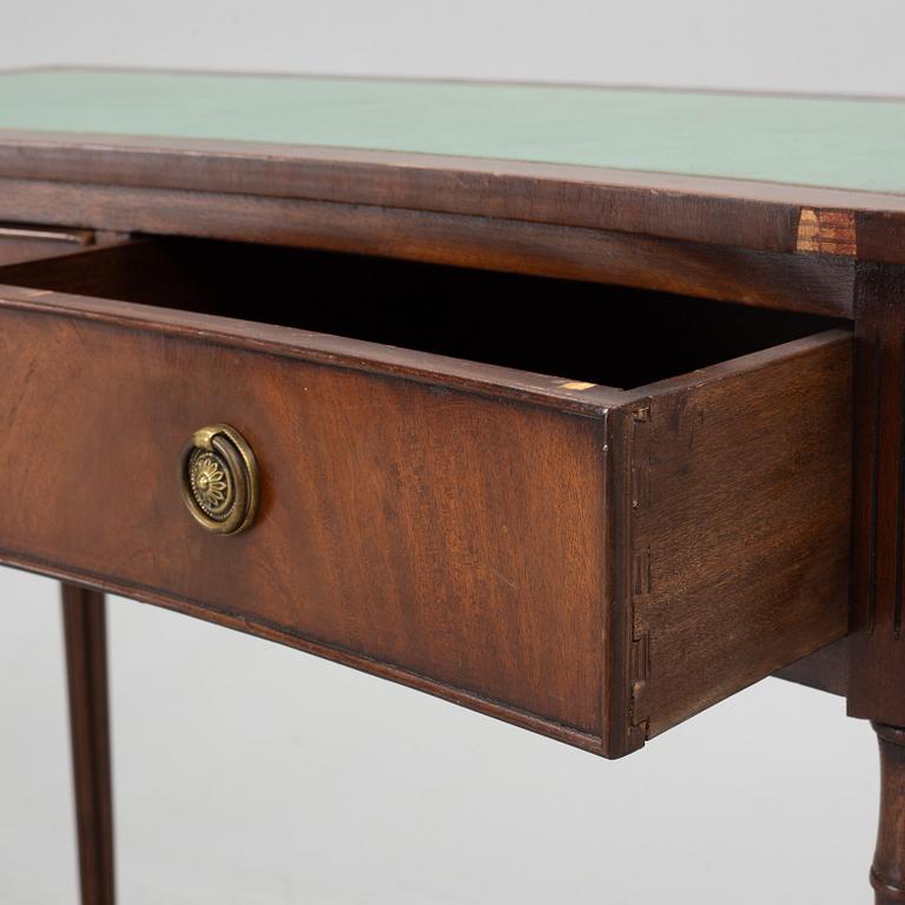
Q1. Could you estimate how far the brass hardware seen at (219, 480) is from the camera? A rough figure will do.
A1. 1.2 metres

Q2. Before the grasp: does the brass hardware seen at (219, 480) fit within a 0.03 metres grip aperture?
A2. No

